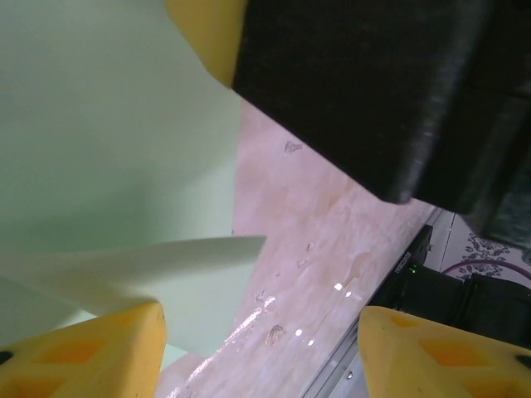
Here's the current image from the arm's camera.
Input: Which way, and how far, should the hand shift sideways to be centered on the paper near (119,128)? Use cm. Use signs: + is right.
Output: -4.0
Input: Please report the up or down distance, in the wrist camera image, between the gripper's pointing line and the paper near (119,128). Use cm. Use signs: + is up.
Output: 5.1
Input: The paper near (119,128): how far in front of the fingers, along the direction the hand points? Use cm.
Output: 1.9
